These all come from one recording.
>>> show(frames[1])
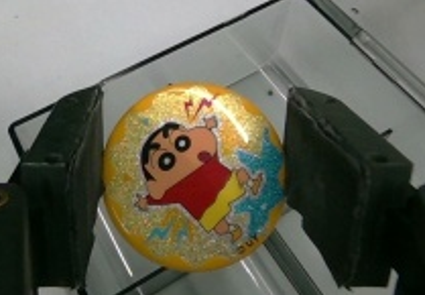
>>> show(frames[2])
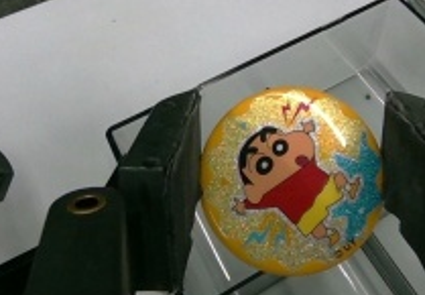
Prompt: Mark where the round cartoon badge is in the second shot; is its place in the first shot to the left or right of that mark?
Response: Left.

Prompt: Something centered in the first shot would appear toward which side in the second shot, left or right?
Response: Right.

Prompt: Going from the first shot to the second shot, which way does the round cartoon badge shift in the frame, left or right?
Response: Right.

